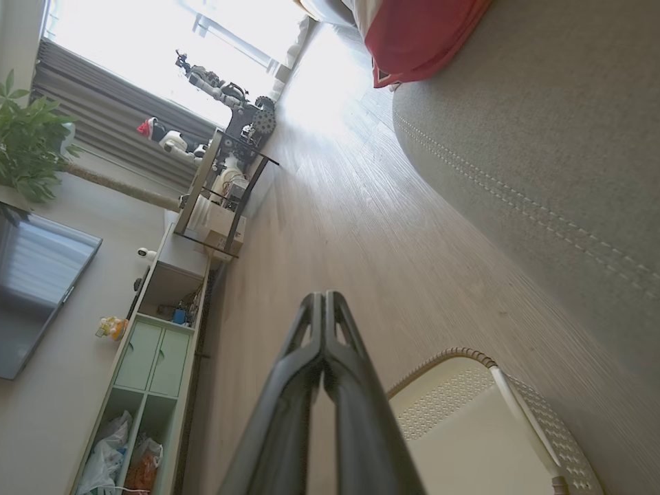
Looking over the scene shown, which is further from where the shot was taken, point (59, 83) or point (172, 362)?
point (59, 83)

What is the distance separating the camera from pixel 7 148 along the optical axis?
2.94 meters

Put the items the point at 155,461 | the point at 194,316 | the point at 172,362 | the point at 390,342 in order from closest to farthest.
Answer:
the point at 390,342, the point at 155,461, the point at 172,362, the point at 194,316

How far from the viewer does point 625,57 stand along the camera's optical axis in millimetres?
162

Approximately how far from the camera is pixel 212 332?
2323 millimetres

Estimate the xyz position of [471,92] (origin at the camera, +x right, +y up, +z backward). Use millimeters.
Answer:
(108, 118, -260)

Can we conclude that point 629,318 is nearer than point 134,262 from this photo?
Yes

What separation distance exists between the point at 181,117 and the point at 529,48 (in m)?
4.06

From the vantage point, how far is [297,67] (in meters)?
3.37

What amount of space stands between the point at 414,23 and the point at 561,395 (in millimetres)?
477

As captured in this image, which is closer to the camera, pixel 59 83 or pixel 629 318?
pixel 629 318

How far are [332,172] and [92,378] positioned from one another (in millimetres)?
1865

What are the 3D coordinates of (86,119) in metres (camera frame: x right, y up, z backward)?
(-2.599, 1.360, -3.503)

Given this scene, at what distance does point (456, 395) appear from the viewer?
0.45 metres

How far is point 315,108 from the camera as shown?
211.6 centimetres

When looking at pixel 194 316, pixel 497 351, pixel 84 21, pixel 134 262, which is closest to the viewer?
pixel 497 351

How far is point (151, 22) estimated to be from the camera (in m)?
3.32

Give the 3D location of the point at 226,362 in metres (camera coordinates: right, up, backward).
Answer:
(-0.558, -0.621, -1.812)

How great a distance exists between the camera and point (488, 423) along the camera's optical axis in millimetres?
463

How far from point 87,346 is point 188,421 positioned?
32.37 inches

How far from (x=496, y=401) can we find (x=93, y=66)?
14.540 feet

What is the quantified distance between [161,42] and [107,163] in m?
1.40

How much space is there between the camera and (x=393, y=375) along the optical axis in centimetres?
72.5
